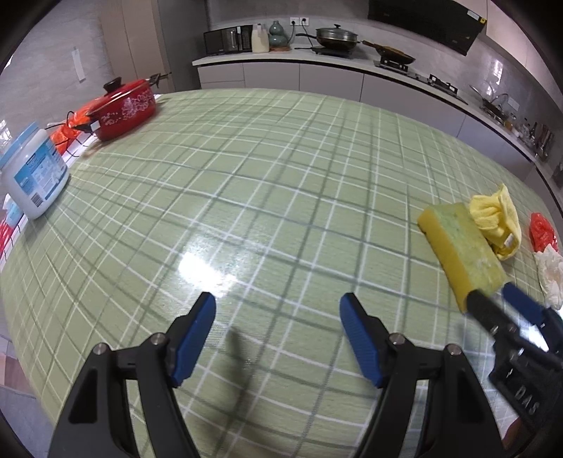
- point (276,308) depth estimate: 13.5 centimetres
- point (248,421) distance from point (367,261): 13.8 centimetres
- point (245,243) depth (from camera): 16.4 centimetres
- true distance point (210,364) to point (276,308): 5.7 centimetres
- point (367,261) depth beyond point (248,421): 5.9 centimetres
